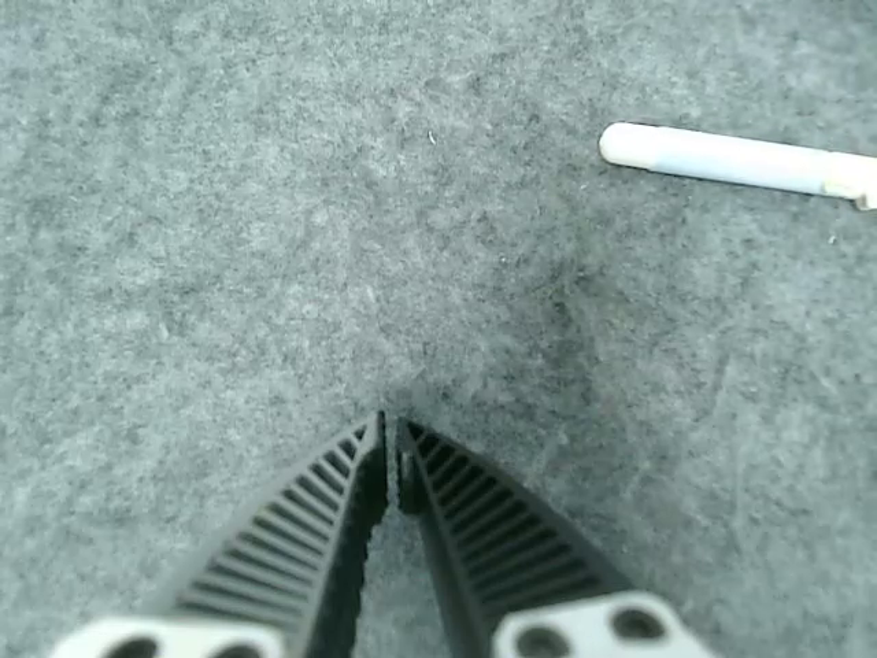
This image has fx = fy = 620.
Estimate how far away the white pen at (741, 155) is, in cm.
17.9
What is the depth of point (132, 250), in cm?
16.0
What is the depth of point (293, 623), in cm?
7.5
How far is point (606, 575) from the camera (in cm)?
8.3
